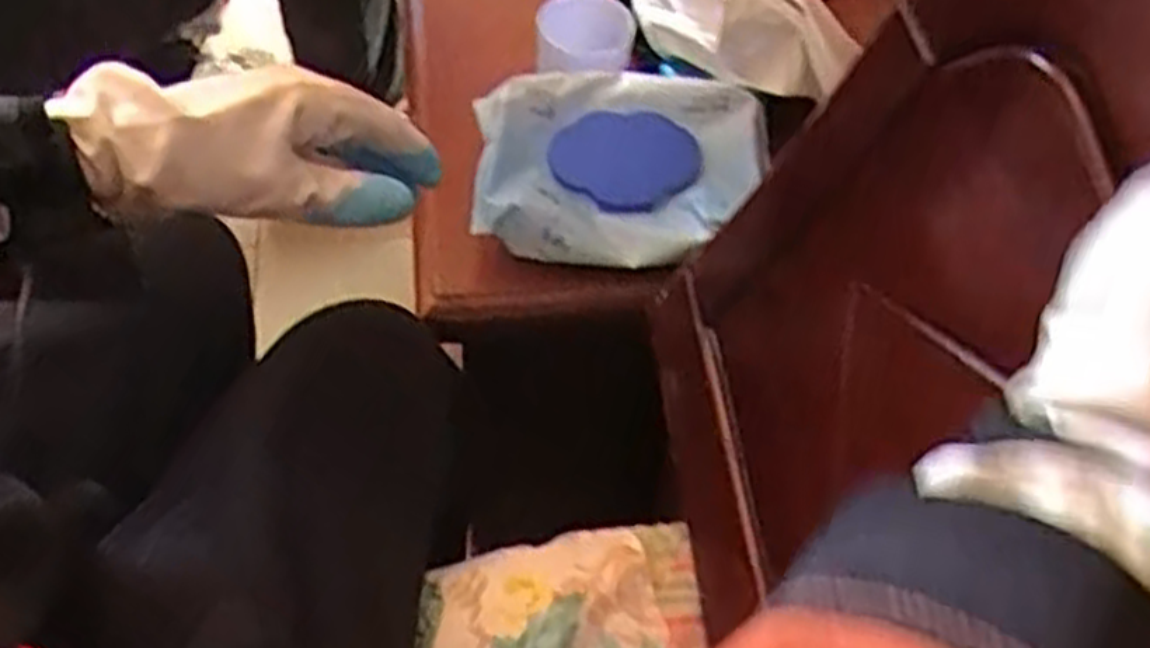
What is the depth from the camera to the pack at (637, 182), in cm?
69.2
